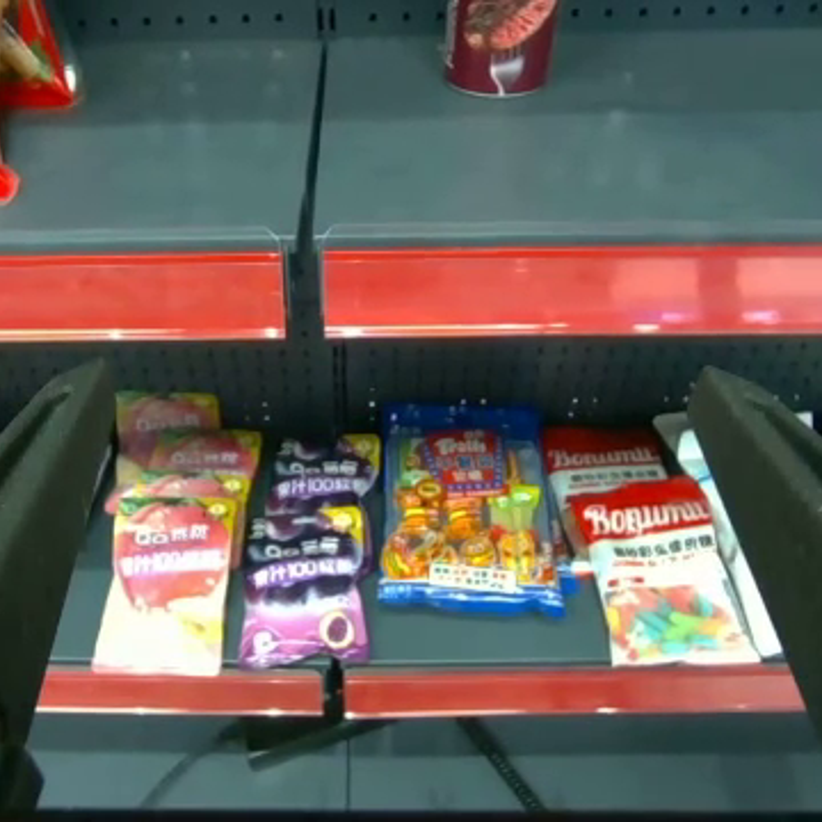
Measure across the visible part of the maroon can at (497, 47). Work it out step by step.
Real size ≈ 6.4 cm
Endpoints: (446, 47), (551, 47)
Size in the image = 551 - 446 = 105 px
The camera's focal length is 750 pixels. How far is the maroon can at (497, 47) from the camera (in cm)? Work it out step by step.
Distance = focal length · real size / size in the image = 750 · 6.4 / 105 = 45.7 cm
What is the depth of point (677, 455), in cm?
72.8
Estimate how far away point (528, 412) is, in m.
0.794
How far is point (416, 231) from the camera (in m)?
0.340
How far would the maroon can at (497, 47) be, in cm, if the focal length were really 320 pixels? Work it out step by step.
Distance = focal length · real size / size in the image = 320 · 6.4 / 105 = 19.5 cm
